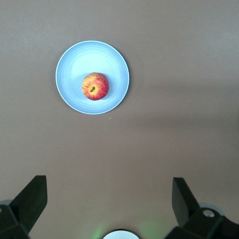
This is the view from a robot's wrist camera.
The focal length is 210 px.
the blue plate at column 75, row 74 width (real): 0.202 m
the apple at column 96, row 85 width, estimated: 0.067 m
camera depth of the blue plate at column 75, row 74: 0.594 m
